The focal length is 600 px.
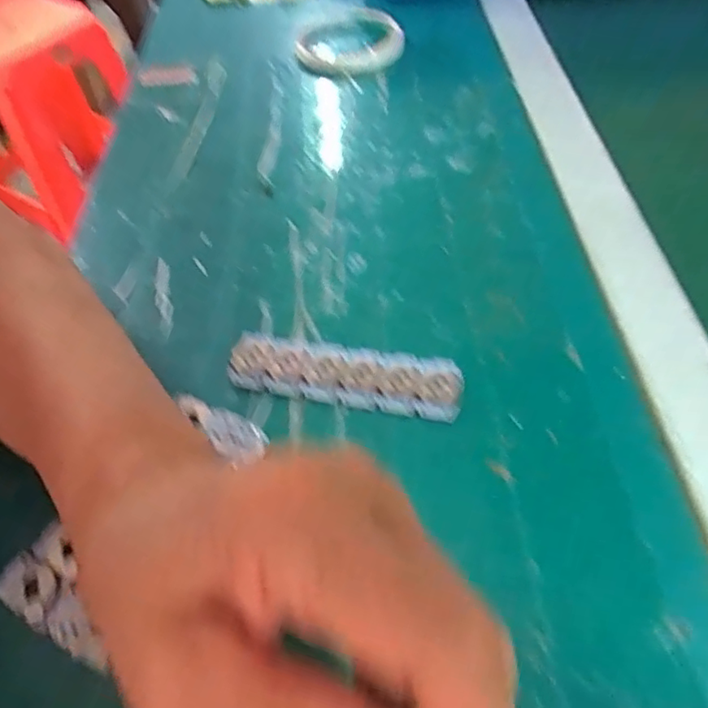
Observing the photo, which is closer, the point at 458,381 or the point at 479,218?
the point at 458,381

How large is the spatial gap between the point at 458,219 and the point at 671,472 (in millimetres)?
188

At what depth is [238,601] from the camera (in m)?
0.126

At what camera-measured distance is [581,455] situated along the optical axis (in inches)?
9.81

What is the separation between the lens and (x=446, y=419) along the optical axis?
266 mm

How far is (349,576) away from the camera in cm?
11.8

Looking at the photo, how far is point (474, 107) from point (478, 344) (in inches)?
8.75

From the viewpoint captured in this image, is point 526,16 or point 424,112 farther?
point 526,16

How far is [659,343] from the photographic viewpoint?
30.5cm

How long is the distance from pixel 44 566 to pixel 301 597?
157mm

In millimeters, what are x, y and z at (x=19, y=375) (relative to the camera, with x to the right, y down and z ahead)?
(-123, 8, 218)

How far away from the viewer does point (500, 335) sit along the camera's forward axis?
0.984 ft

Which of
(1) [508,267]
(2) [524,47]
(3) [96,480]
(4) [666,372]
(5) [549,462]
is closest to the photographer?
(3) [96,480]

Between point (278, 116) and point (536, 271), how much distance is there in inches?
9.23

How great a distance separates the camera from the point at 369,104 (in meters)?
0.457

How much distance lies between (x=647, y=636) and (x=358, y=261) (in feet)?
0.741

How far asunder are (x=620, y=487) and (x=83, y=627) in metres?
0.213

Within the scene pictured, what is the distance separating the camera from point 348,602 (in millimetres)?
117

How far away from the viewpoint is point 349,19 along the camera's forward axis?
0.551m

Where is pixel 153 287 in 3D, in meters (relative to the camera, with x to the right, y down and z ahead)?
(-0.113, -0.038, 0.337)

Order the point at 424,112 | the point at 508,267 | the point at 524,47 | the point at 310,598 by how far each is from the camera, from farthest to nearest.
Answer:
the point at 524,47 > the point at 424,112 > the point at 508,267 > the point at 310,598

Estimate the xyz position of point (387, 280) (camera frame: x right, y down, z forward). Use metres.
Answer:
(0.018, -0.040, 0.326)

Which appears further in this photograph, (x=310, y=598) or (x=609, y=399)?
(x=609, y=399)
